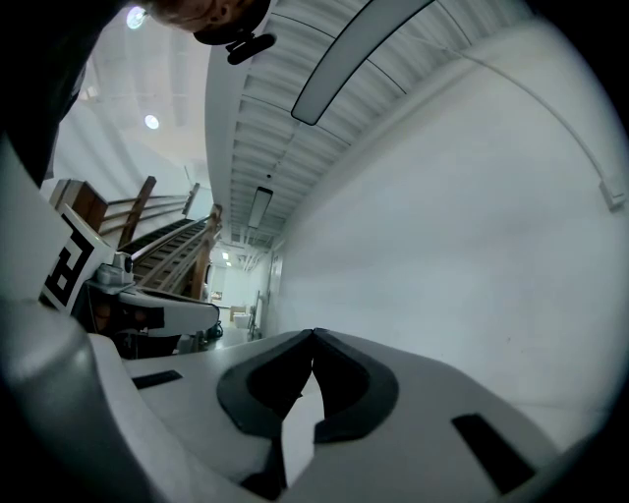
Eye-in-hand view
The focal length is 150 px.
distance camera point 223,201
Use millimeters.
2085 millimeters from the camera.
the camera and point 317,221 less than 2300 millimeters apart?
yes
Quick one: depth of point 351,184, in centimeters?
Depth: 119.8 centimeters.
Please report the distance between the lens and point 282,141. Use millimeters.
Close to 1350 millimeters.
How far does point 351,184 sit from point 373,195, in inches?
The distance is about 13.3 inches.
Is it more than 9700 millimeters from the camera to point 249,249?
no
